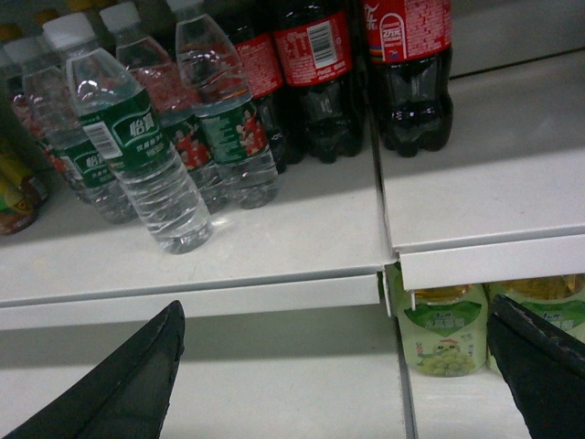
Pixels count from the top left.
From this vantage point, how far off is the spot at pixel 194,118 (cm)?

approximately 37.4 centimeters

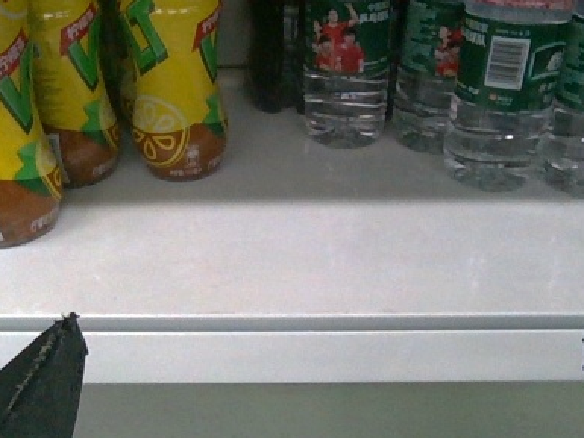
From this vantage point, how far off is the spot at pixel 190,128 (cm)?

approximately 39.7 centimeters

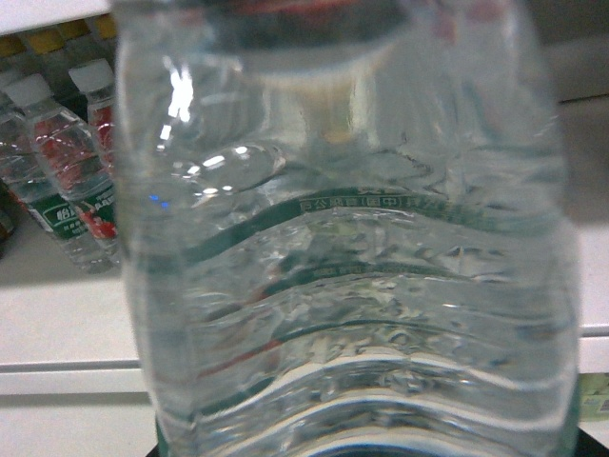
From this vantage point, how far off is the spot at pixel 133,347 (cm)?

approximately 36.1 centimeters

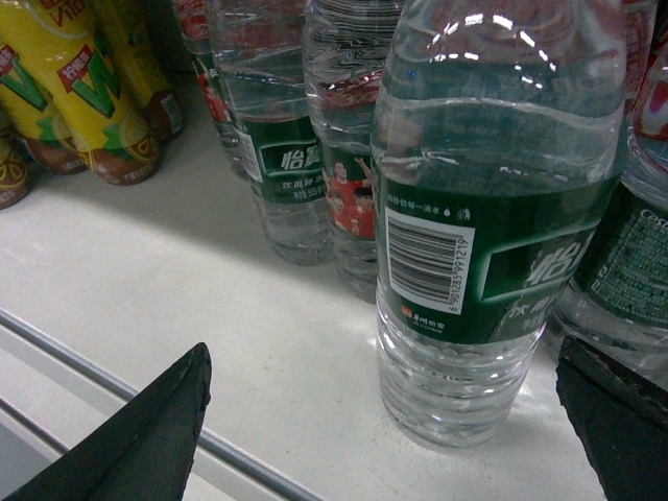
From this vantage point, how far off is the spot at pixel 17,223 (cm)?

approximately 36.6 centimeters

